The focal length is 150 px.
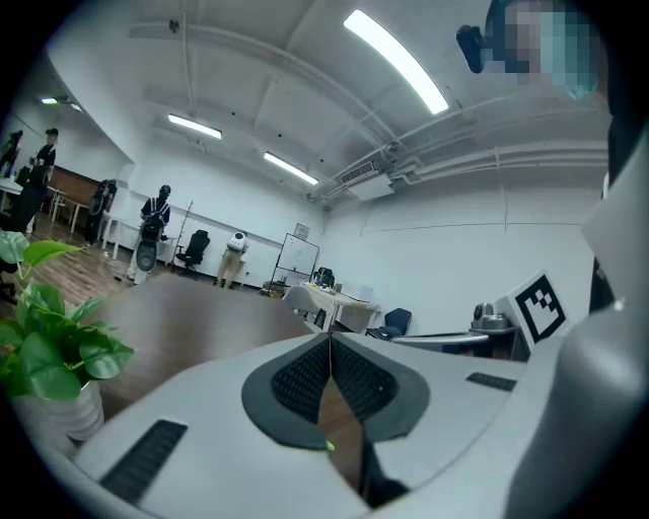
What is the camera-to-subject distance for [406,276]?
7.442ft

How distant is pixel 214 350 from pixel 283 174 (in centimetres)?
436.2

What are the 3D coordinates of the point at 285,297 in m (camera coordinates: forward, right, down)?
(1.616, -0.448, 0.428)

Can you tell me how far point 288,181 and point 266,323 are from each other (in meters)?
4.278

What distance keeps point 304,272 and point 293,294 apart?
2.561 meters

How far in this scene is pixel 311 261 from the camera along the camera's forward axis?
14.347 feet

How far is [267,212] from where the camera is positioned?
158.81 inches

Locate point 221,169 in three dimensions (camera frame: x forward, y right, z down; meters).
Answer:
(3.290, -2.800, -2.375)

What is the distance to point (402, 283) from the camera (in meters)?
2.285

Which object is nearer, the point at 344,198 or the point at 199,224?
the point at 199,224

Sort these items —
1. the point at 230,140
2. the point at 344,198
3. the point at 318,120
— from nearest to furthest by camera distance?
1. the point at 318,120
2. the point at 230,140
3. the point at 344,198

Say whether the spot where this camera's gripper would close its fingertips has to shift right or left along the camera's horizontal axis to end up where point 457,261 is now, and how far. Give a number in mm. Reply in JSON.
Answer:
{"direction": "right", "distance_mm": 1762}

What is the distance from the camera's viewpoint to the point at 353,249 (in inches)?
136.09

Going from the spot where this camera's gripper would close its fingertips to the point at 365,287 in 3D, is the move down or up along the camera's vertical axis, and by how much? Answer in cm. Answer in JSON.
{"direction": "down", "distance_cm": 38.8}

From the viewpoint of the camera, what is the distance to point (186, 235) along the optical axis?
2.987m

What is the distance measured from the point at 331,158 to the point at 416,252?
270.0 cm

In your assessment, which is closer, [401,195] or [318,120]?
[318,120]

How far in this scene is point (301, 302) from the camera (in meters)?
1.734

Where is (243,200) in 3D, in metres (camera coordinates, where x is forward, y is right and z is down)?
(3.681, -2.213, -1.567)

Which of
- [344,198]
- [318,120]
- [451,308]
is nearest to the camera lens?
[451,308]

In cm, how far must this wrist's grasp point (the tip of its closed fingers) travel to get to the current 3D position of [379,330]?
219.3

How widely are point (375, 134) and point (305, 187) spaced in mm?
2438

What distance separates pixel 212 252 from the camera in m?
3.362

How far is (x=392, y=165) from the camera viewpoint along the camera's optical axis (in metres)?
2.471

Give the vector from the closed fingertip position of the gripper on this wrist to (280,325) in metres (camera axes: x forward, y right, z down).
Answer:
(0.516, -0.210, 0.243)

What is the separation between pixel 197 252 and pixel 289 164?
2893 mm
